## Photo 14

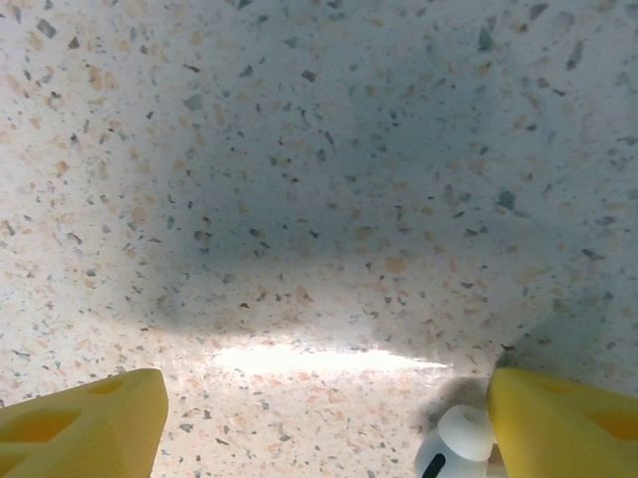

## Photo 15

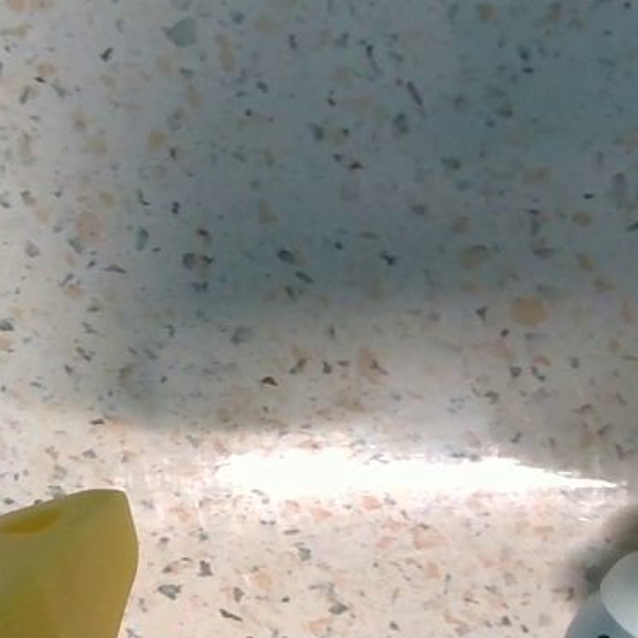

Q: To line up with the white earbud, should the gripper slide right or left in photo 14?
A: right
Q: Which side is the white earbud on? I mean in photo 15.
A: right
